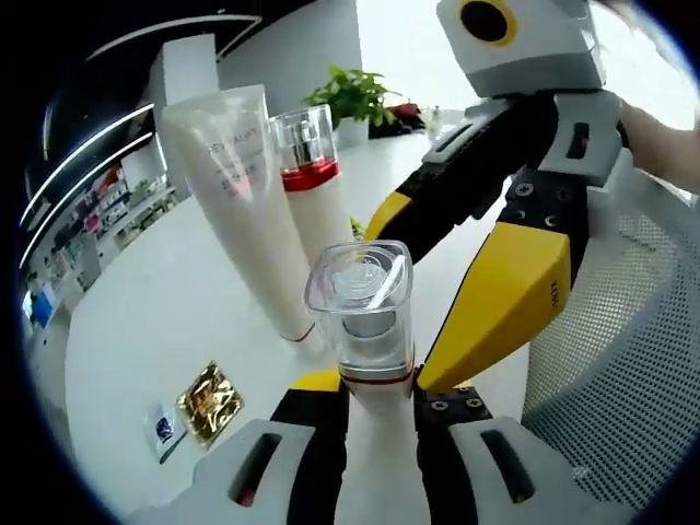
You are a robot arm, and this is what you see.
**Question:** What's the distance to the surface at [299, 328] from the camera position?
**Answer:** ~14.3 centimetres.

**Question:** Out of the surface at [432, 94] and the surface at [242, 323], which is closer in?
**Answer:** The surface at [242, 323].

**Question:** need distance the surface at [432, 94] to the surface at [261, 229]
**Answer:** ~228.1 centimetres.

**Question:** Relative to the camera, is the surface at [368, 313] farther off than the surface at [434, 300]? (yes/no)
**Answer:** No.

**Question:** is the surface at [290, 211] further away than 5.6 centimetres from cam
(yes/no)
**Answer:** Yes.

